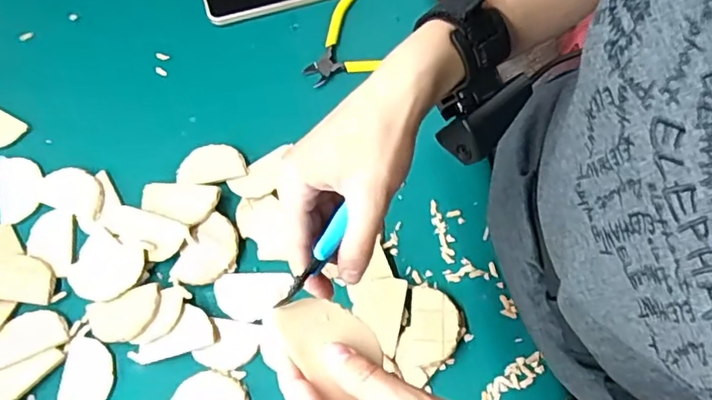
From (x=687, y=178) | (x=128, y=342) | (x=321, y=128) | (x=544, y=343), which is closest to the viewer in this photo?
(x=687, y=178)

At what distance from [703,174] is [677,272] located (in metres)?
0.04

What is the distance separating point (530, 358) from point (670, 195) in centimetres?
31.4

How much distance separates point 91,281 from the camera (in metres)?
0.52

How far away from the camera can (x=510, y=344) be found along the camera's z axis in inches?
19.00

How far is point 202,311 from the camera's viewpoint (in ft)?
1.65

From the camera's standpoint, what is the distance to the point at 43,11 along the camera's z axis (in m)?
0.63

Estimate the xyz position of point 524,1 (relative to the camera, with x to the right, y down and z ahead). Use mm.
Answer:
(100, -118, 316)

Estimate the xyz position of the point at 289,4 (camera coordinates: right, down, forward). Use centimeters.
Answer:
(-7.3, -21.7, 60.2)

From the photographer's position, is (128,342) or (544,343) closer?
(544,343)

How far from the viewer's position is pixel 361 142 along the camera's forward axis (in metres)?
0.29

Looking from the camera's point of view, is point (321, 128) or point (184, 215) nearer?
point (321, 128)

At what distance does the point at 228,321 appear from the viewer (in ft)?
1.66

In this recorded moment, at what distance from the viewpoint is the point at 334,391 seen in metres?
0.27

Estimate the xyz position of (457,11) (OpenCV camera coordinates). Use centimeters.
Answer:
(5.7, -10.5, 29.9)

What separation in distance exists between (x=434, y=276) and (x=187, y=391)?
23.8cm

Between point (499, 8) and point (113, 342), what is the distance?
0.43 m

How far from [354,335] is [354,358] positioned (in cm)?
2.0

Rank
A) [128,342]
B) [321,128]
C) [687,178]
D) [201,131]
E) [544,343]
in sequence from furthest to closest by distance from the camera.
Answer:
[201,131], [128,342], [544,343], [321,128], [687,178]

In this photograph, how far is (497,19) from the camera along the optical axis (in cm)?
30.9

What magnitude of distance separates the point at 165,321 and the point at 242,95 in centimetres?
24.1

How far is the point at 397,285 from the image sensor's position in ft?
1.63
